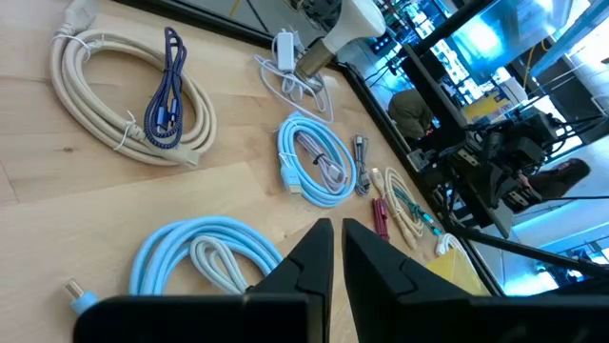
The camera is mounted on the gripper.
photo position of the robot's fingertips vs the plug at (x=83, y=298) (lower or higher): higher
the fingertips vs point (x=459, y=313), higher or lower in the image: higher
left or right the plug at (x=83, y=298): left
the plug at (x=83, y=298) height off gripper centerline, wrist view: down by 6cm
